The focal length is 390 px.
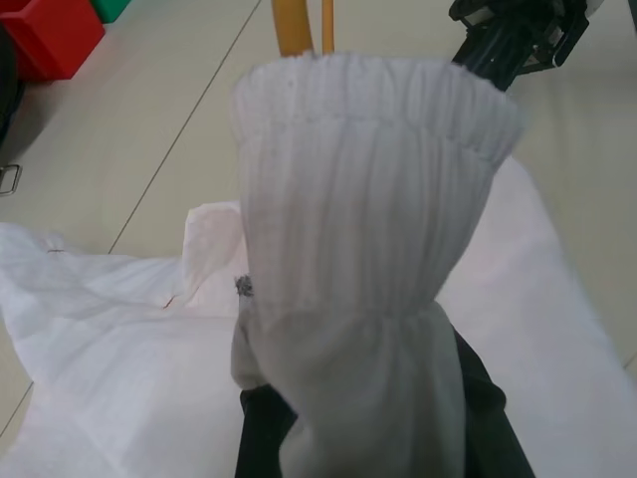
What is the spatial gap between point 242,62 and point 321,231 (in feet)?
1.32

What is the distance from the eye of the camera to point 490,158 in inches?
2.53

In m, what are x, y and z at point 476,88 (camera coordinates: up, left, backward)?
(0.023, -0.024, -0.059)

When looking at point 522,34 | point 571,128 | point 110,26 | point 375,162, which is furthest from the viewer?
point 110,26

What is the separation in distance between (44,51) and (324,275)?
510 mm

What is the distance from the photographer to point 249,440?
0.207 feet

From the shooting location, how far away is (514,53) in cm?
21.0

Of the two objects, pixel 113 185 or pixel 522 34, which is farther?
pixel 113 185

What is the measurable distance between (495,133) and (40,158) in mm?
433

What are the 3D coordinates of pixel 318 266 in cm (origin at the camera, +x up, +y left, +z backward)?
(-0.4, 0.0, -6.2)

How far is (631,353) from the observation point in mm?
192

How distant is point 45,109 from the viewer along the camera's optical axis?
417mm

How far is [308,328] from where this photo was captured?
0.203 feet

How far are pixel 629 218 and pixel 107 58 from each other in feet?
1.74

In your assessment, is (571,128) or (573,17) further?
(571,128)

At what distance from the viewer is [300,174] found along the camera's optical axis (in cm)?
6.1

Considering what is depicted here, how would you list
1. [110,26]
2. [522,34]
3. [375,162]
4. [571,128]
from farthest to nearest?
[110,26] > [571,128] > [522,34] > [375,162]

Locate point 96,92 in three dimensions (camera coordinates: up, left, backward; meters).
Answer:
(0.163, 0.240, -0.420)

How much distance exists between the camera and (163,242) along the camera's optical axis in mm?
285

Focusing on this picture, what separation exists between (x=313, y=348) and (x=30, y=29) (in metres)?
0.51

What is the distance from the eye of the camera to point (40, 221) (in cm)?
32.8

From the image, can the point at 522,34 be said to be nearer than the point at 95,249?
Yes

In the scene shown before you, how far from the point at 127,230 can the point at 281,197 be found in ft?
0.92
